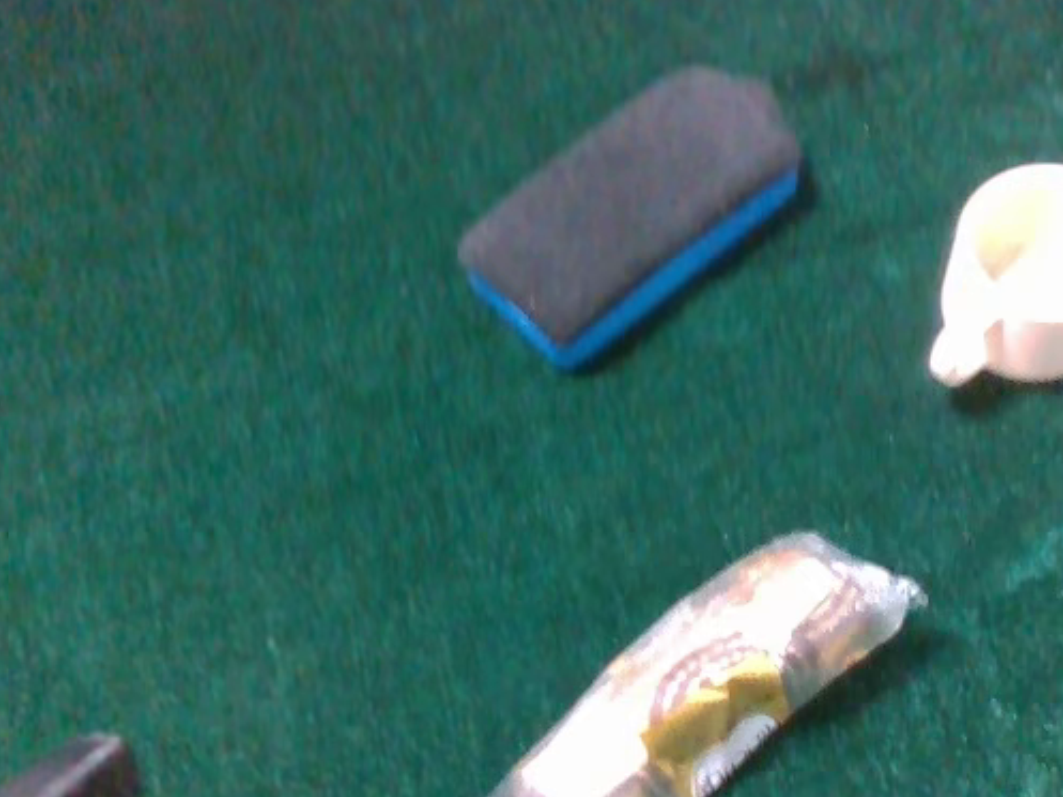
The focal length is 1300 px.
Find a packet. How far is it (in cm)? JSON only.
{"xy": [756, 642], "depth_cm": 33.9}
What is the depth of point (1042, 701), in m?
0.36
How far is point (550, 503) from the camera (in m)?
0.40
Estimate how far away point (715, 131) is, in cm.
42.4
